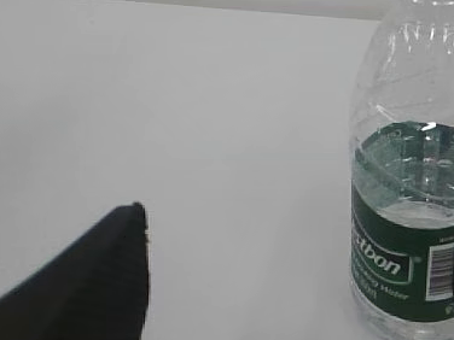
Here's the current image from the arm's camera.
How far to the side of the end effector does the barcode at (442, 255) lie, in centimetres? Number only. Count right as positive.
5.4
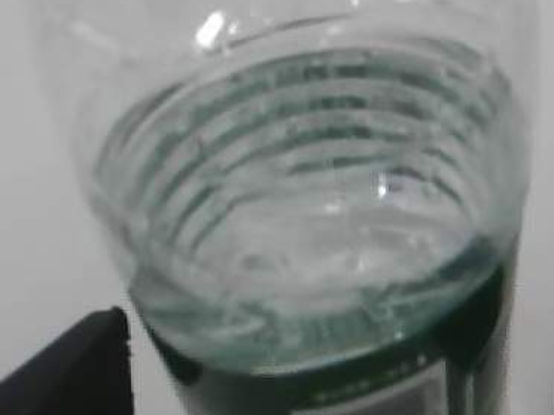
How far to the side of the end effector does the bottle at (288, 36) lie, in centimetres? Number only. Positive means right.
-1.8
